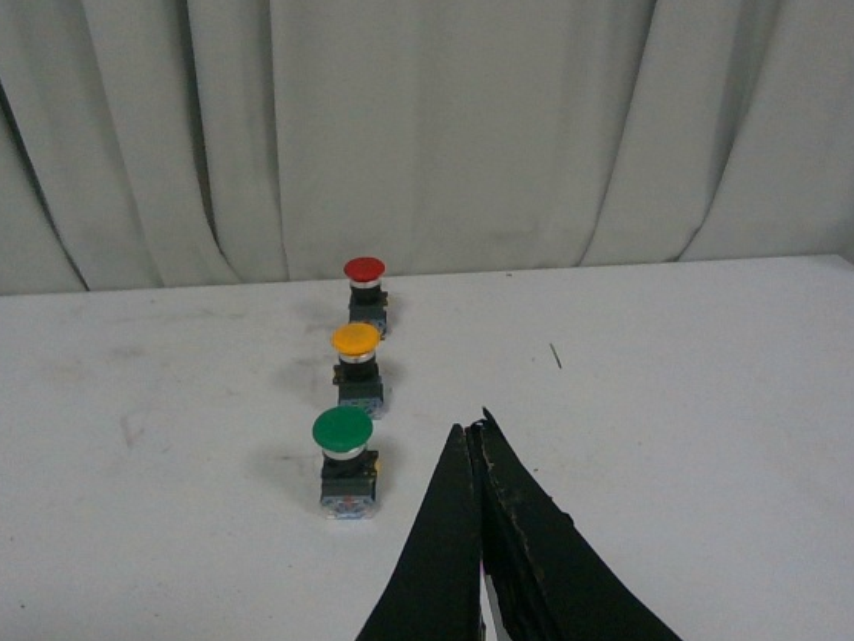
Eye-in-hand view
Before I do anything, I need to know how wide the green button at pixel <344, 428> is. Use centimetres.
3.7 cm
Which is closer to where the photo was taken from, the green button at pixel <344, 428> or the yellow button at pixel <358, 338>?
the green button
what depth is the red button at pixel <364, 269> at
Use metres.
0.559 m
